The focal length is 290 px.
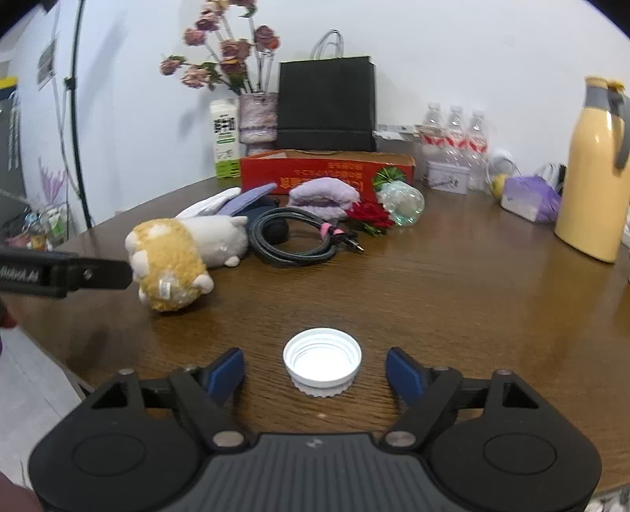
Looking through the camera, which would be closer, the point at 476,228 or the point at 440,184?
the point at 476,228

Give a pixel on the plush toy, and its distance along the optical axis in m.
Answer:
(173,259), 0.190 m

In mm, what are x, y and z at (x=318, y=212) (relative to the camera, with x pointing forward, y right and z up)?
(387, 3, 96)

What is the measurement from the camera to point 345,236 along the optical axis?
11.85 inches

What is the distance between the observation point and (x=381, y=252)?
1.007 feet

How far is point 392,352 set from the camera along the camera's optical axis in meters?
0.13

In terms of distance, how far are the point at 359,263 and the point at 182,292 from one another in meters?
0.17

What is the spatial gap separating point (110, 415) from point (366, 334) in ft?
0.54

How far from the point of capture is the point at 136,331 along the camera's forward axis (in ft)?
0.63

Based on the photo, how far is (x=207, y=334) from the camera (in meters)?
0.19

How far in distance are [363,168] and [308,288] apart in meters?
0.31

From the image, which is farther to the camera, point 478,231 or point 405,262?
point 478,231

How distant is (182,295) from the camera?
19.6cm

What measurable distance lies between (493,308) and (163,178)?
1.21 m

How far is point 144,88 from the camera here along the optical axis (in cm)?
84.4

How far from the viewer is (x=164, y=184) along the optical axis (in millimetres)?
1036

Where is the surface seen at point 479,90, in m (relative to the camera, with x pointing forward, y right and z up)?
(0.575, 0.444, 0.526)

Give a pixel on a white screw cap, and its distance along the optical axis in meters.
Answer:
(322,360), 0.154 meters

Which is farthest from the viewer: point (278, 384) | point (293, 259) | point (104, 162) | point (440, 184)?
point (104, 162)
